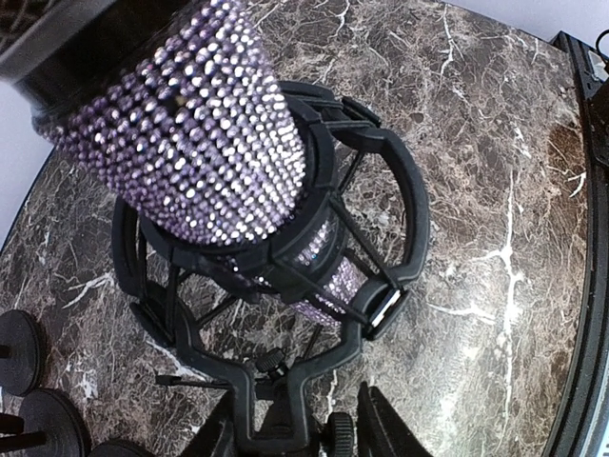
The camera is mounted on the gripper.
The point at 240,350 — depth?
Options: 44.9 cm | 27.3 cm
=> 27.3 cm
What's the spatial distance between the point at 388,124 and the point at 240,350?
Options: 48.8 cm | 8.9 cm | 15.7 cm | 27.7 cm
=> 27.7 cm
The point at 388,124 — depth?
Options: 20.4 cm | 55.7 cm | 33.7 cm
=> 33.7 cm
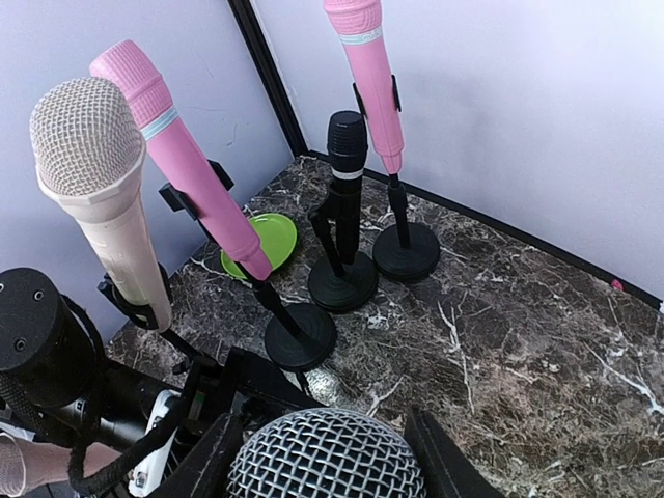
The point at 91,67 — depth?
Options: 11.5 cm | 28.0 cm | 17.9 cm
=> 17.9 cm
What's the spatial distance between the point at 274,186 and the point at 457,317?
Options: 47.6 cm | 130.1 cm | 78.7 cm
=> 47.6 cm
The point at 274,186 — depth?
Options: 76.4 cm | 135.1 cm
=> 76.4 cm
